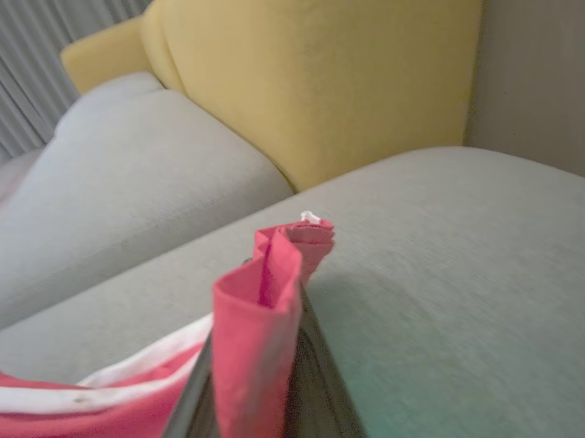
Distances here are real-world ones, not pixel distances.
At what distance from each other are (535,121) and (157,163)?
0.598 m

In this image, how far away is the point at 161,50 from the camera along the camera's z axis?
1.321 metres

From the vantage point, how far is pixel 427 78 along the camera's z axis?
0.446 metres

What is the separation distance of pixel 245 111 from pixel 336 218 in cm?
41.1

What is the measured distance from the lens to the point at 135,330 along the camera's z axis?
0.208 meters

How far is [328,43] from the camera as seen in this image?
374mm

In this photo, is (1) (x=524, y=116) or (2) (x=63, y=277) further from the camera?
(1) (x=524, y=116)

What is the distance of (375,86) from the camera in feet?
1.365

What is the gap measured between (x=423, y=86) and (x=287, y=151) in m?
0.211

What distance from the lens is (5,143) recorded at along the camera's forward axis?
2.634 meters

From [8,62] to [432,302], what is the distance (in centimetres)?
369.8

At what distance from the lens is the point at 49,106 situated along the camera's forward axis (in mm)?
2697

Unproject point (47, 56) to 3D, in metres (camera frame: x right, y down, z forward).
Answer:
(-2.187, -1.473, 2.556)

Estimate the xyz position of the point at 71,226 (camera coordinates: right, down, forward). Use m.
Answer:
(-0.335, 0.010, 0.425)

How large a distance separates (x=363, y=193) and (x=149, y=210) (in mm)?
308

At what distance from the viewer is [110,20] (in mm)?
2682

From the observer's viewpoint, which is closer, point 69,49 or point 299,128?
point 299,128

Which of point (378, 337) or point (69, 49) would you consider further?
point (69, 49)

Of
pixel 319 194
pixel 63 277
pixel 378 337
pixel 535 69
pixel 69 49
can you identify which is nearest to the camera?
pixel 378 337

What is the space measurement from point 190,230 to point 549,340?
40.0cm

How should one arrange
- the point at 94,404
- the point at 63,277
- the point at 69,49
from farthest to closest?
the point at 69,49, the point at 63,277, the point at 94,404

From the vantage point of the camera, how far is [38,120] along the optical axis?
269.7 centimetres

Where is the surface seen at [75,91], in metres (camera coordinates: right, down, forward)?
(-2.069, -1.230, 2.763)
